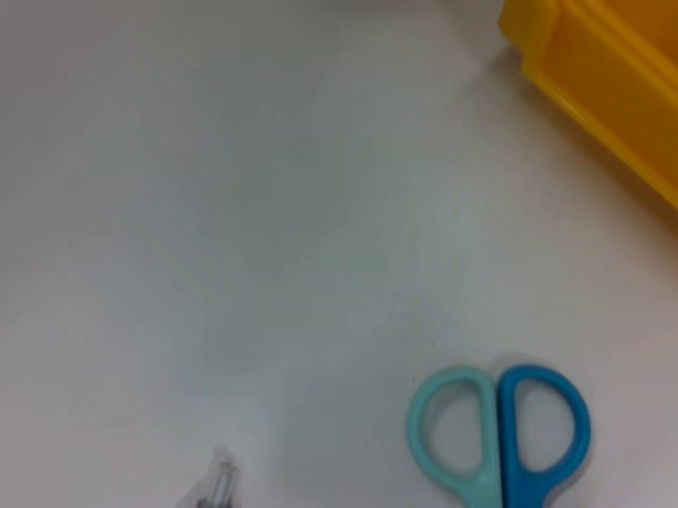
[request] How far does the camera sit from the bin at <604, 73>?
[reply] The camera is 16.1 centimetres from the bin at <604, 73>.
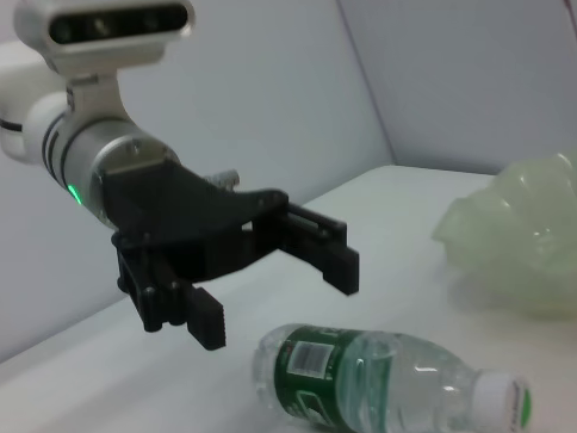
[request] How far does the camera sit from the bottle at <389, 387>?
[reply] The camera is 40.1 centimetres from the bottle at <389, 387>.
